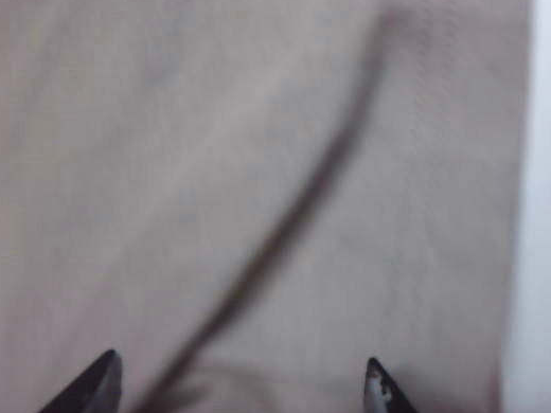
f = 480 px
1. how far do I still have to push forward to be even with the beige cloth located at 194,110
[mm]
It's 76 mm.
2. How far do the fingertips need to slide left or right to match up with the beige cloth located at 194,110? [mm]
Something like 21 mm left.
